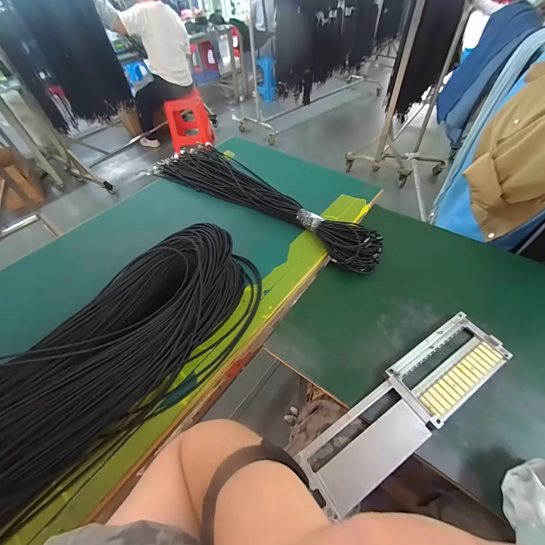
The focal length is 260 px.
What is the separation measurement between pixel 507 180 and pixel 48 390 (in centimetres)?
101.6

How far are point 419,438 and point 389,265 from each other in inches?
23.41

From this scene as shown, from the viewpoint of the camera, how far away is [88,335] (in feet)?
1.492

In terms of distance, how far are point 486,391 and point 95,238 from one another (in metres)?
0.880

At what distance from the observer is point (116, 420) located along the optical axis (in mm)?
391

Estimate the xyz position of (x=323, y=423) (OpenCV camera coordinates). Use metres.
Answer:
(0.083, 0.245, 0.423)

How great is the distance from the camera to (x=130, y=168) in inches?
92.26

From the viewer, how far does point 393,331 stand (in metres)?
0.494

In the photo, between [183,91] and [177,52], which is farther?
[183,91]

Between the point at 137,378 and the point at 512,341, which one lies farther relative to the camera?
the point at 512,341

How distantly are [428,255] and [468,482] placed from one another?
58.3 cm

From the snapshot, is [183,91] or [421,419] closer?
[421,419]

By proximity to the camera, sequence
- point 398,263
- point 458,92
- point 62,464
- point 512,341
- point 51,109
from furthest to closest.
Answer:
1. point 51,109
2. point 458,92
3. point 398,263
4. point 512,341
5. point 62,464

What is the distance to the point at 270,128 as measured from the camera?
8.155 feet

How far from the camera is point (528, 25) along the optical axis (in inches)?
36.81

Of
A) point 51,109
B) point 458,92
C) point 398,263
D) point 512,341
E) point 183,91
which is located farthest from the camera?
point 183,91

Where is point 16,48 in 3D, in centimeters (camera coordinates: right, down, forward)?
(-163.0, -142.6, 165.5)

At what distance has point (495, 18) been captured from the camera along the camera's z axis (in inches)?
40.03

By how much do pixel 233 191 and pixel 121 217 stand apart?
0.317m

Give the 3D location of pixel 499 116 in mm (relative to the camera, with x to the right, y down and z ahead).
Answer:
(612, -419, 700)

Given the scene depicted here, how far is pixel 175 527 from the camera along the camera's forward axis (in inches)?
7.32

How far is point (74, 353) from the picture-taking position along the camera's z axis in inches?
16.60

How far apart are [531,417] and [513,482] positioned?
12.6 cm
